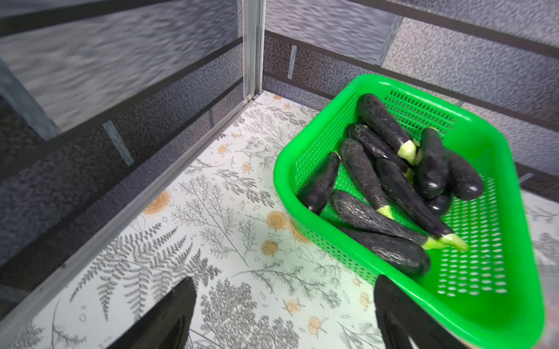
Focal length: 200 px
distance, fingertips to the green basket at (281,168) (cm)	13.0
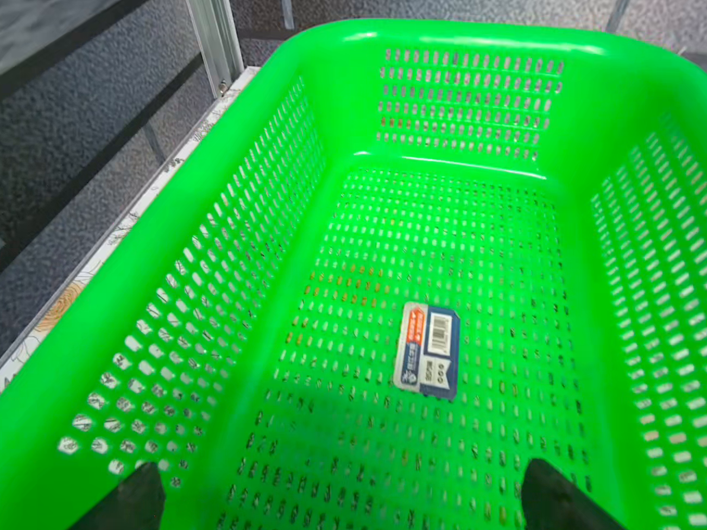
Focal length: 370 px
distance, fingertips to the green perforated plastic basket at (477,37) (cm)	28.0
